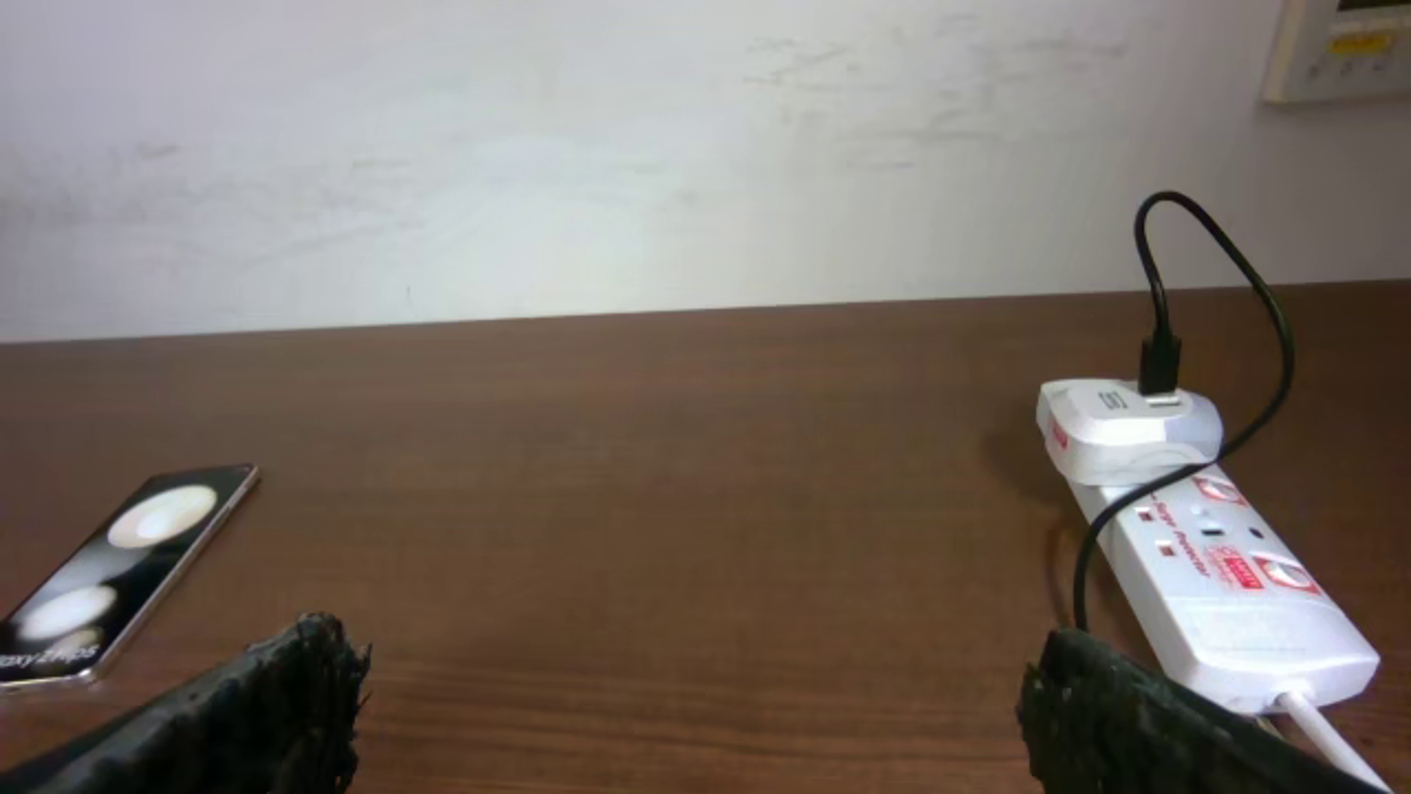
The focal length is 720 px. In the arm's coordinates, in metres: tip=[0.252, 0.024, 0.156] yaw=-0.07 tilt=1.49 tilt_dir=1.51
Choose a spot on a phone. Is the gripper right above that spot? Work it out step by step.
Phone: at (80, 616)
Spot straight below the gripper: below the picture
Gap right in the picture ~ -0.328 m
Gap up in the picture ~ 0.183 m
Picture right, in the arm's axes = (cos(yaw), sin(yaw)) = (cos(-0.07), sin(-0.07)) = (0.998, -0.070)
Picture up, in the arm's axes = (-sin(yaw), cos(yaw)) = (0.070, 0.998)
Move = gap right * picture right + gap up * picture up = -0.328 * (0.998, -0.070) + 0.183 * (0.070, 0.998) = (-0.315, 0.206) m
Target = tip + move = (0.252, 0.024) + (-0.315, 0.206) = (-0.063, 0.230) m
Length of the move = sqrt((-0.315)**2 + 0.206**2) = 0.376 m
Lined up (within 0.02 m)? 0.376 >= 0.02, so no
